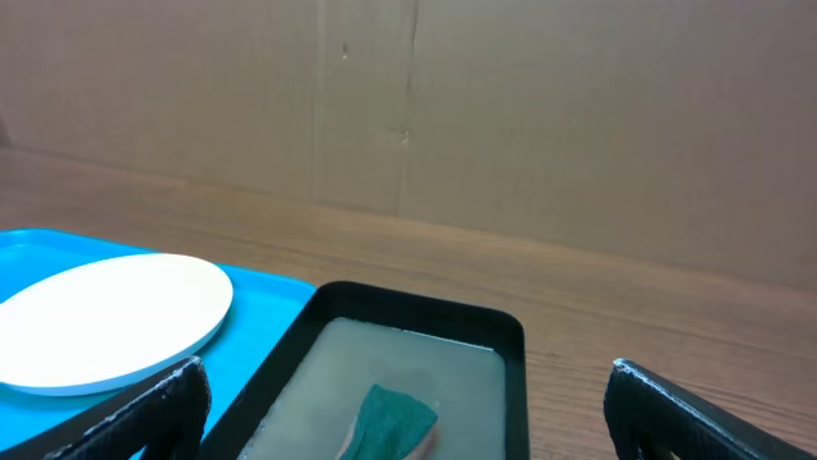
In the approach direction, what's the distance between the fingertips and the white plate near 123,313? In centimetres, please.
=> Estimated 23.8 centimetres.
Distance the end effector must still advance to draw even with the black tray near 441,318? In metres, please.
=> 0.244 metres from the fingertips.
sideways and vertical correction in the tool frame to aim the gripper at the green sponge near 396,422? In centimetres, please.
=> Shift 0.7 centimetres left and 17.6 centimetres down.
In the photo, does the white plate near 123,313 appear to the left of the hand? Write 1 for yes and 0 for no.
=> 1
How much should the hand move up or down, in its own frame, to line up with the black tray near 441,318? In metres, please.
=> The up/down offset of the black tray near 441,318 from the tool axis, in the tool frame, is 0.165 metres down.
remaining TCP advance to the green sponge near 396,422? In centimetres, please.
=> 13.8 centimetres from the fingertips.
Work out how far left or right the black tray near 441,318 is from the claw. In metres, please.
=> Probably 0.032 metres right.
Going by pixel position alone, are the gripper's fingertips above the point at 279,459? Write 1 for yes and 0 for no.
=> 1.
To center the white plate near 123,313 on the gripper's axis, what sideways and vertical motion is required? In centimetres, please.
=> The gripper should go 26.1 centimetres left and 15.7 centimetres down.
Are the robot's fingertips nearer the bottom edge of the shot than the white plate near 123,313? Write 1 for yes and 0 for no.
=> 1.
